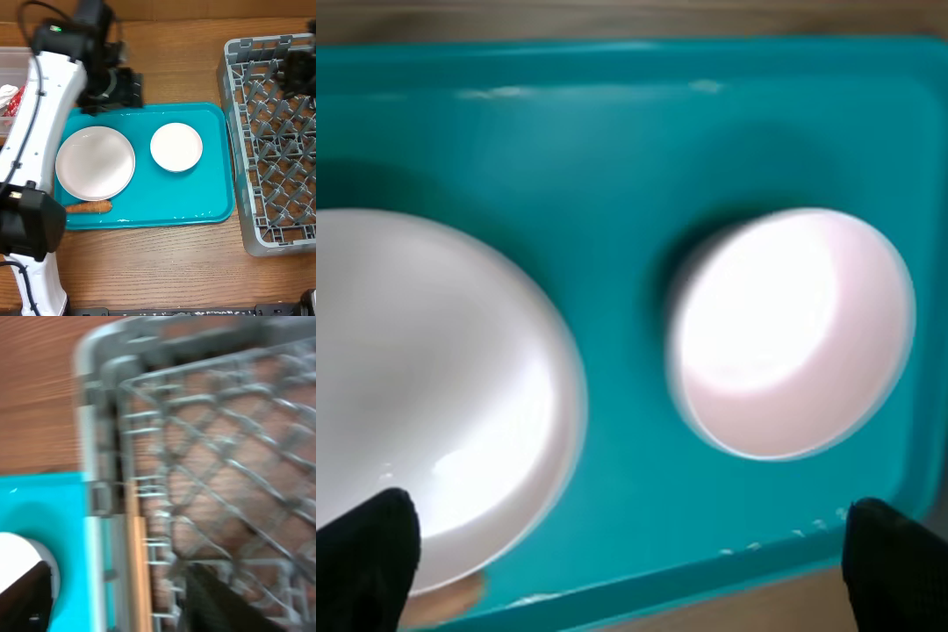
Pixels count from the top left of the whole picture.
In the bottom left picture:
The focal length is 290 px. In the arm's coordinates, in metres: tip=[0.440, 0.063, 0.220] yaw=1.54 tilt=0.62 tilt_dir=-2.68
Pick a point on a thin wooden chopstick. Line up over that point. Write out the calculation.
Thin wooden chopstick: at (138, 566)
Spot straight below the gripper: (184, 527)
Offset right in the image ~ -0.045 m
Offset up in the image ~ -0.040 m
Image right, in the arm's axes = (cos(yaw), sin(yaw)) = (cos(1.54), sin(1.54)) = (0.031, 1.000)
Image up, in the arm's axes = (-sin(yaw), cos(yaw)) = (-1.000, 0.031)
Move = offset right * image right + offset up * image up = -0.045 * (0.031, 1.000) + (-0.040) * (-1.000, 0.031) = (0.039, -0.046) m
Goal = tip + move = (0.440, 0.063) + (0.039, -0.046) = (0.479, 0.017) m
Distance to move = sqrt(0.039**2 + (-0.046)**2) = 0.060 m
Lined up to begin with (within 0.02 m)? 0.060 >= 0.02, so no
